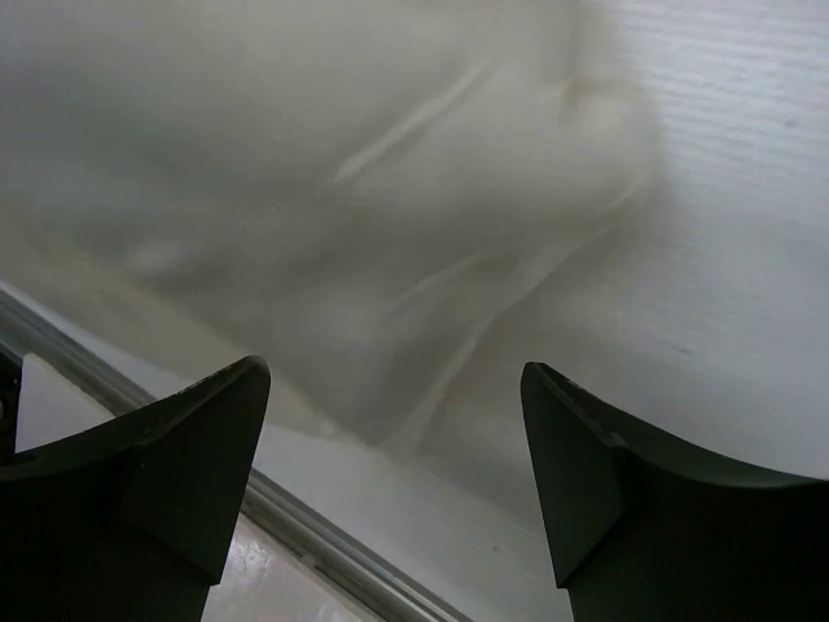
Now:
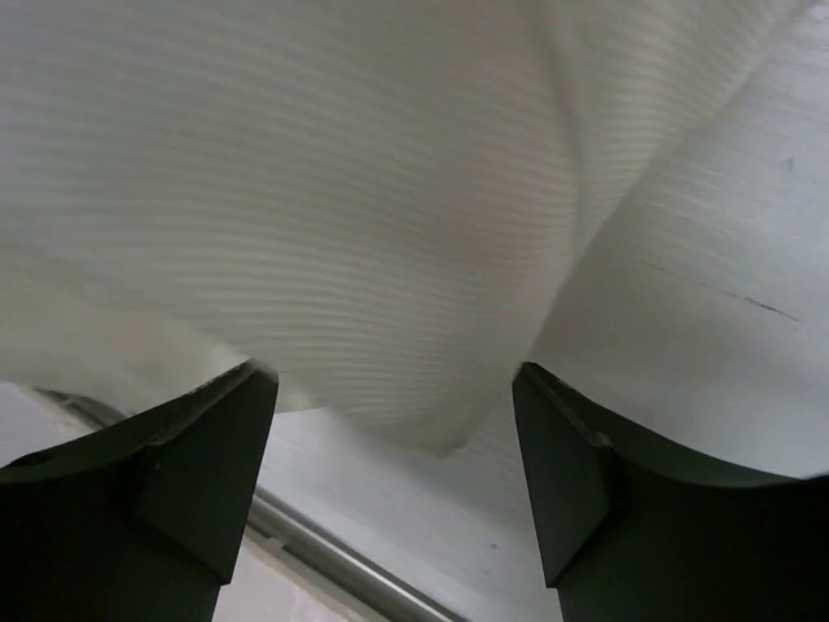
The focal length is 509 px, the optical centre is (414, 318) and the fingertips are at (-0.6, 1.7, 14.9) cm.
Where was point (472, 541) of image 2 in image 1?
[477, 545]
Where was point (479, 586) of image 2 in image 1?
[482, 588]
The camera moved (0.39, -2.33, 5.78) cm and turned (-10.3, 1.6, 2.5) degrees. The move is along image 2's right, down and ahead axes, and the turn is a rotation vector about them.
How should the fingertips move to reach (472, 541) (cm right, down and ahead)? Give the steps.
Same point in image 1: (477, 545)
Lens distortion: small
Corrected for the turn = (477, 545) rotated by (10.3, -1.6, -2.5) degrees = (467, 440)
Disparity in y = 440 - 541 = -101 px
Pixels from centre = 440 - 318 = 122 px
Depth = (focal length * move down - pixels from centre * move ahead) / disparity = (509 * (-2.33) - 122 * 5.78) / (-101) = (-1185.97 - 705.16) / (-101) = -1891.13 / (-101) = 18.7 cm
Right of the camera = (x - centre x) * depth / focal length = (472 - 414) * 18.7 / 509 = 2.1 cm
Down from the camera = (y - centre y) * depth / focal length = (541 - 318) * 18.7 / 509 = 8.2 cm
From the fingertips = (right, down, depth) - fingertips = (2.1, 8.2, 18.7) - (-0.6, 1.7, 14.9) = (2.7, 6.5, 3.8) cm
Between the fingers? no
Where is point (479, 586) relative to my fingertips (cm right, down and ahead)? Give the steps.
Same point in image 1: (482, 588)
Lens distortion: small
Corrected for the turn = (482, 588) rotated by (10.3, -1.6, -2.5) degrees = (472, 477)
Disparity in y = 477 - 586 = -109 px
Pixels from centre = 477 - 318 = 159 px
Depth = (focal length * move down - pixels from centre * move ahead) / disparity = (509 * (-2.33) - 159 * 5.78) / (-109) = (-1185.97 - 919.02) / (-109) = -2104.99 / (-109) = 19.3 cm
Right of the camera = (x - centre x) * depth / focal length = (479 - 414) * 19.3 / 509 = 2.5 cm
Down from the camera = (y - centre y) * depth / focal length = (586 - 318) * 19.3 / 509 = 10.2 cm
From the fingertips = (right, down, depth) - fingertips = (2.5, 10.2, 19.3) - (-0.6, 1.7, 14.9) = (3.1, 8.5, 4.4) cm
Between the fingers? no
